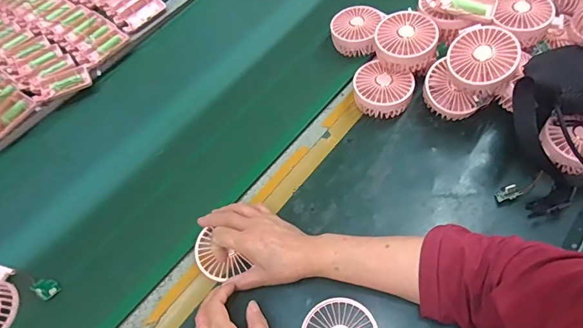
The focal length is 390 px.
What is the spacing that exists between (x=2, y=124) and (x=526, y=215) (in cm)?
83.1

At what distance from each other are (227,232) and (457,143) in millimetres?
345

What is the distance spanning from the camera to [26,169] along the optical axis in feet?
2.187

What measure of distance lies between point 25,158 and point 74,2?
0.389 m

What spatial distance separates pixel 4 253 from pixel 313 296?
0.451 m

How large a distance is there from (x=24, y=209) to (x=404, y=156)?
57.5 centimetres

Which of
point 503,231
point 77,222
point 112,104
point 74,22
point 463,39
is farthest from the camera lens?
point 74,22

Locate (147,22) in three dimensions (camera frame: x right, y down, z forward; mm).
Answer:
(-276, -274, 822)

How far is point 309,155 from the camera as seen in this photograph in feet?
1.888

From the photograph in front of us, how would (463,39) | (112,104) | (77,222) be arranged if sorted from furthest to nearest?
1. (112,104)
2. (77,222)
3. (463,39)

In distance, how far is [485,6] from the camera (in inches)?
21.75

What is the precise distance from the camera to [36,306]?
0.537 metres

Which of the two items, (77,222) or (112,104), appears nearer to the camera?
(77,222)

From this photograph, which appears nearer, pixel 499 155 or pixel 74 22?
pixel 499 155

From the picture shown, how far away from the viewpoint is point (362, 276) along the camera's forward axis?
43.3cm

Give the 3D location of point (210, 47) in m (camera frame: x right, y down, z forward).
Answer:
(-0.149, -0.219, 0.784)

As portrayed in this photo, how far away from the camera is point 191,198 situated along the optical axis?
2.059ft

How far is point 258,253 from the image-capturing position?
0.453 meters

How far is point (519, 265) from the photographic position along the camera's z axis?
34.2 centimetres

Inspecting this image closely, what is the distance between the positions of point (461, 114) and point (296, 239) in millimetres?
293

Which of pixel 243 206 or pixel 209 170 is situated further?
pixel 209 170

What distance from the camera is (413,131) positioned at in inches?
22.66

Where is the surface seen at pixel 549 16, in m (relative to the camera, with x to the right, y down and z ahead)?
(0.371, -0.210, 0.537)
